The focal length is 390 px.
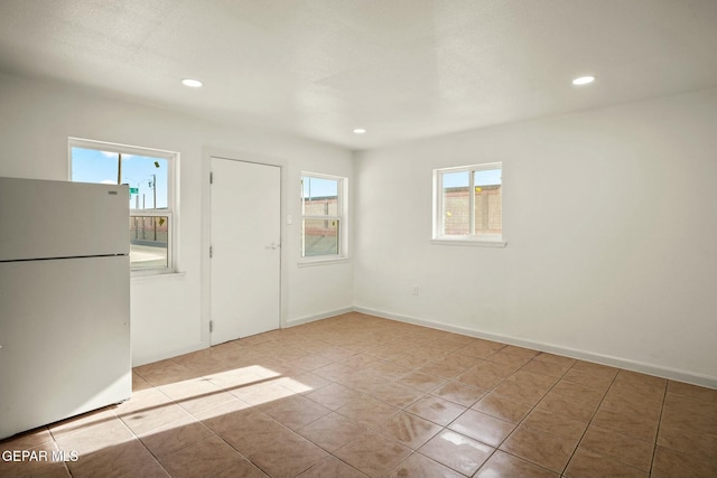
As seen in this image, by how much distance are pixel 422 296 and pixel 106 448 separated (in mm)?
3585

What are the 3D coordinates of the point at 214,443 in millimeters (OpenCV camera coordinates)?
(-837, 1192, 2281)

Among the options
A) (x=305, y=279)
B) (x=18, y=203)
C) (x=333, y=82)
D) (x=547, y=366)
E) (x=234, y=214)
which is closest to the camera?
(x=18, y=203)

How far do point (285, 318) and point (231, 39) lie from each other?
3269mm

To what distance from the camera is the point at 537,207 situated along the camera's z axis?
400cm

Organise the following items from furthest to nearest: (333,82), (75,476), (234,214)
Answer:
(234,214)
(333,82)
(75,476)

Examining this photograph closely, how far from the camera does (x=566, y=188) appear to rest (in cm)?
379

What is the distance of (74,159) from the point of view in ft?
10.6

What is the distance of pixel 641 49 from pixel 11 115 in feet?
14.0

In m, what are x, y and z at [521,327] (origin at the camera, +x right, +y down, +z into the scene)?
(1.72, 0.93, 4.13)

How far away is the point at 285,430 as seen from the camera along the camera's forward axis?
2.43 m

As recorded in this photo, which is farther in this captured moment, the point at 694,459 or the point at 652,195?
the point at 652,195

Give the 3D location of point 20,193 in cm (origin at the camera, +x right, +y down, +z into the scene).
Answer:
(-202, -28, 235)

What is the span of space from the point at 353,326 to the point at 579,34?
3756mm

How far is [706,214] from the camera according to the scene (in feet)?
10.2

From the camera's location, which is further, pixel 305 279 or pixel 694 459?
pixel 305 279

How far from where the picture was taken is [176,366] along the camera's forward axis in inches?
138

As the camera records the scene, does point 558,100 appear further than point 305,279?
No

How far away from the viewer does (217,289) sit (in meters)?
4.12

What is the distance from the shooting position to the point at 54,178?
3.03m

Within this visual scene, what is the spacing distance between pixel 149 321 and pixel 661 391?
4.30 meters

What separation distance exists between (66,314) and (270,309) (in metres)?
2.29

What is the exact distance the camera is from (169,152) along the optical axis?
12.3ft
